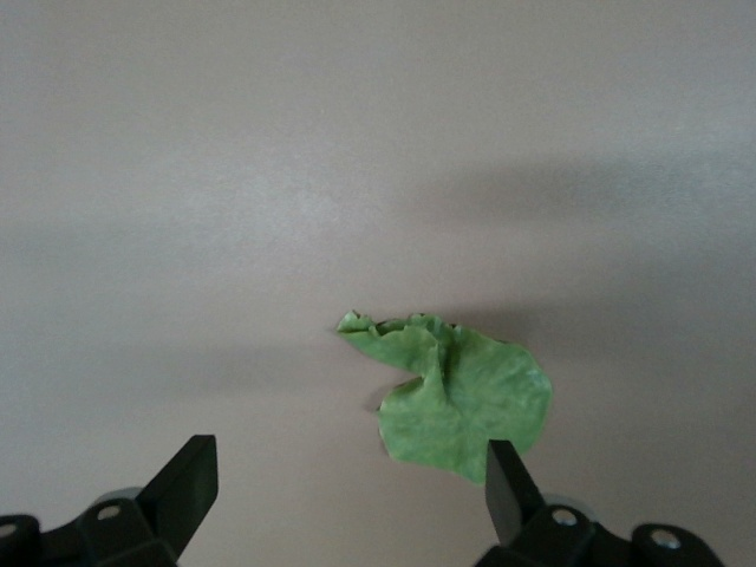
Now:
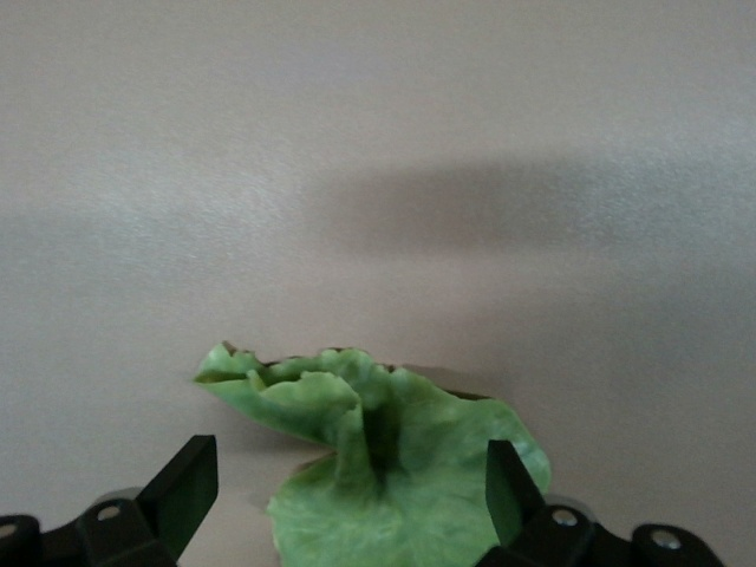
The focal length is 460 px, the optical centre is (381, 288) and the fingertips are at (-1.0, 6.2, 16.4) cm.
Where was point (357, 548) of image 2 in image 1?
[432, 434]
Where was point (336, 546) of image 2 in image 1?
[419, 433]
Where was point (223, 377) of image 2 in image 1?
[354, 330]
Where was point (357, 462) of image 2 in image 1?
[433, 380]
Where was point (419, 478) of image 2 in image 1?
[471, 392]
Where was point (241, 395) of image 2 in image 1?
[365, 340]
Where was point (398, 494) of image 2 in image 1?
[458, 401]
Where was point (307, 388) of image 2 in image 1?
[406, 335]
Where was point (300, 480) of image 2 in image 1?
[398, 393]
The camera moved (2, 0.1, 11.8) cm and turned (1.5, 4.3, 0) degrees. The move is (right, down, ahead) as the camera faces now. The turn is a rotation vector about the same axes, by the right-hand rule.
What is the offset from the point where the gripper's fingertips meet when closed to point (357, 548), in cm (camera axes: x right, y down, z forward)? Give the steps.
Same point in image 1: (432, 434)
Lens distortion: small
Without the rotation = (432, 434) rotated by (-1.5, -4.3, 0) degrees = (398, 447)
Shift in y = 447 - 548 = -101 px
Pixels from centre = 447 - 288 = 159 px
Depth = (focal length × move down - pixels from centre × move ahead) / shift = (460 × 0.1 - 159 × 11.8) / (-101) = (46 - 1876.2) / (-101) = -1830.2 / (-101) = 18.1 cm
Right of the camera ≈ -1.0 cm
Down from the camera ≈ 10.4 cm
Offset = (right, down, depth) - fingertips = (-1.0, 10.4, 18.1) - (-1.0, 6.2, 16.4) = (0.0, 4.2, 1.7) cm
Between the fingers? no
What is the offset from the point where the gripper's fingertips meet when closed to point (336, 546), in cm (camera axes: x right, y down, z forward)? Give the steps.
Same point in image 1: (419, 433)
Lens distortion: small
Without the rotation = (419, 433) rotated by (-1.5, -4.3, 0) degrees = (385, 446)
Shift in y = 446 - 546 = -100 px
Pixels from centre = 446 - 288 = 158 px
Depth = (focal length × move down - pixels from centre × move ahead) / shift = (460 × 0.1 - 158 × 11.8) / (-100) = (46 - 1864.4) / (-100) = -1818.4 / (-100) = 18.2 cm
Right of the camera ≈ -1.8 cm
Down from the camera ≈ 10.4 cm
Offset = (right, down, depth) - fingertips = (-1.8, 10.4, 18.2) - (-1.0, 6.2, 16.4) = (-0.8, 4.2, 1.8) cm
Between the fingers? no
